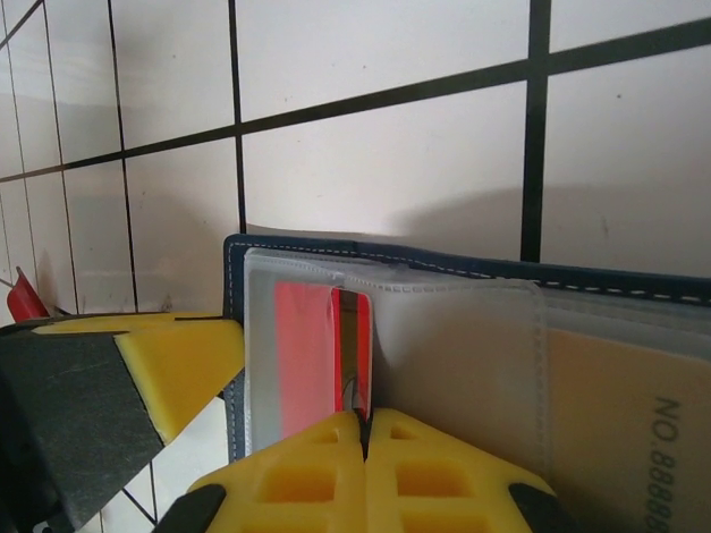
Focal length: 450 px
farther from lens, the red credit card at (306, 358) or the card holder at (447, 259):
The red credit card
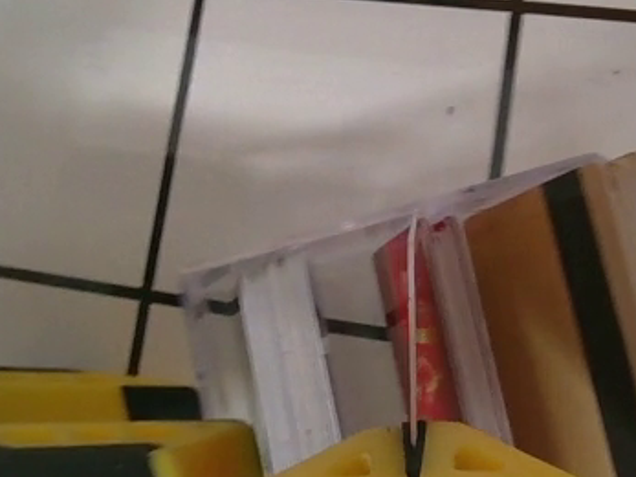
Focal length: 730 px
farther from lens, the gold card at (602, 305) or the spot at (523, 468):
The gold card at (602, 305)
